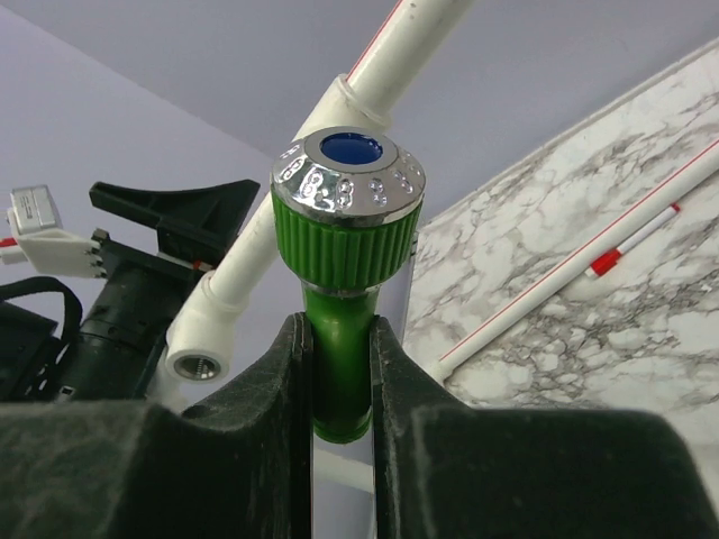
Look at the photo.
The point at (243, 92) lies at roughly 71.2 cm from the camera.
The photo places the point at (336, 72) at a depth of 64.9 cm.
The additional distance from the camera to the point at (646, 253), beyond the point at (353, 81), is 28.2 cm.
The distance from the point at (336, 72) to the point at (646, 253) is 47.6 cm.
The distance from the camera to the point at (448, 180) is 80.4 cm.
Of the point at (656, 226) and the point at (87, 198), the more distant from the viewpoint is the point at (87, 198).
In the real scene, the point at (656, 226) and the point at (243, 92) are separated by 61.5 cm, point to point.
